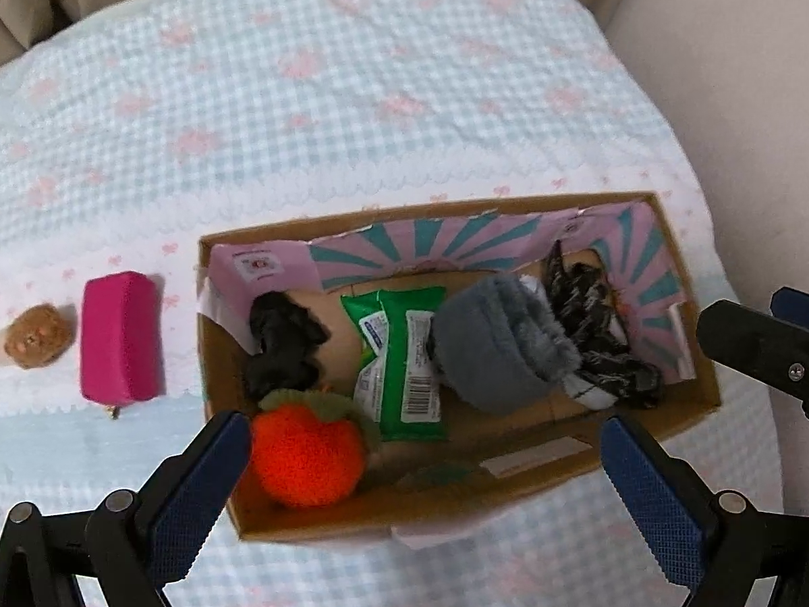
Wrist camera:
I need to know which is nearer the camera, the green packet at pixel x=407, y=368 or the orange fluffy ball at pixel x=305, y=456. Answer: The orange fluffy ball
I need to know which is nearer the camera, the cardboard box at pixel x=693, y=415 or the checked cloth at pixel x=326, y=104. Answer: The cardboard box
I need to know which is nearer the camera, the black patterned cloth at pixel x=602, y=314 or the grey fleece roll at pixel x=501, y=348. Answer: The grey fleece roll
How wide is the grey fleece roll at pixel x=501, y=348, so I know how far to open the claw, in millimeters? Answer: 89 millimeters
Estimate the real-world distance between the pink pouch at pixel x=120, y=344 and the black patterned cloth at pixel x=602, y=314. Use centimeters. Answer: 39.4 centimeters
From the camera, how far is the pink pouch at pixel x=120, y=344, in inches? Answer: 10.7 inches
